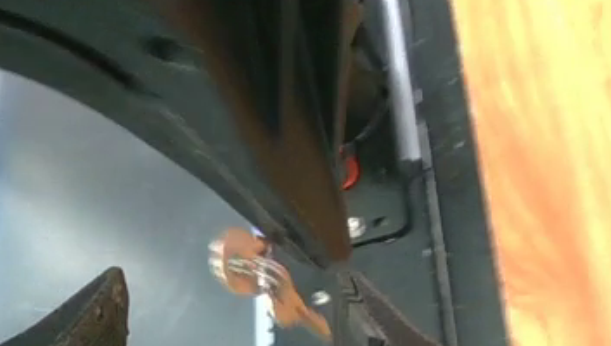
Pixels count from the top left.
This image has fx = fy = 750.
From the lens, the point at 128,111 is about 161 mm away.
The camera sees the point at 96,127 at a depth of 687 mm.
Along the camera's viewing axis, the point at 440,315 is 452 mm out.
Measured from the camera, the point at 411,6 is 561 mm away.
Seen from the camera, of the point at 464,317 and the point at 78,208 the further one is the point at 78,208.
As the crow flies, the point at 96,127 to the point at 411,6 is 312 mm.
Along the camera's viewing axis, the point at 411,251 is 476 mm out.
